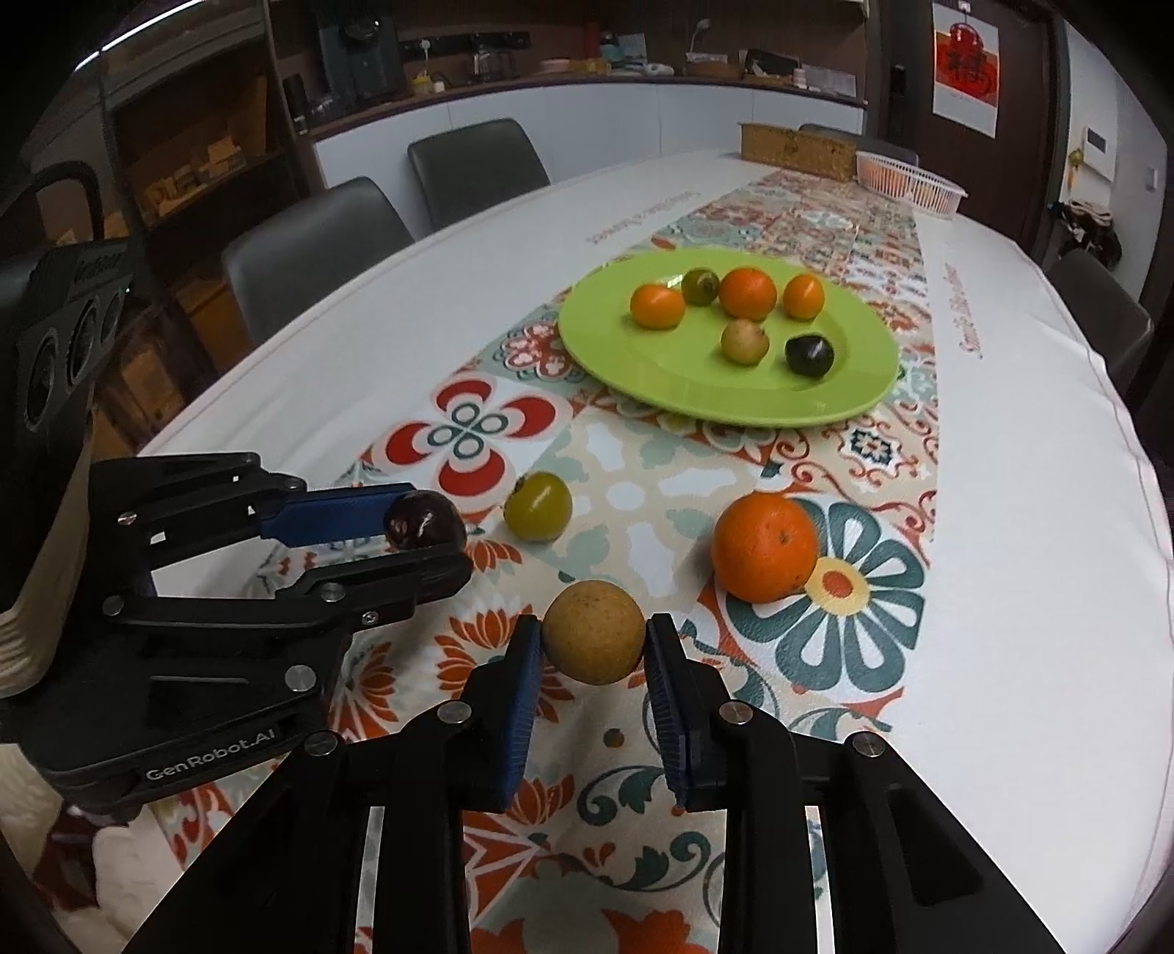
<question>Would the tan round fruit seen at [595, 630] be too wide to fit between fingers spread 5 cm apart?</question>
<answer>no</answer>
<question>how far and which way, in camera directions (left/right, up/down, forward/back), is the purple fruit seen at [424, 519] from the tan round fruit seen at [595, 630]? Round it.</question>
<answer>left: 5 cm, up: 3 cm, forward: 2 cm</answer>
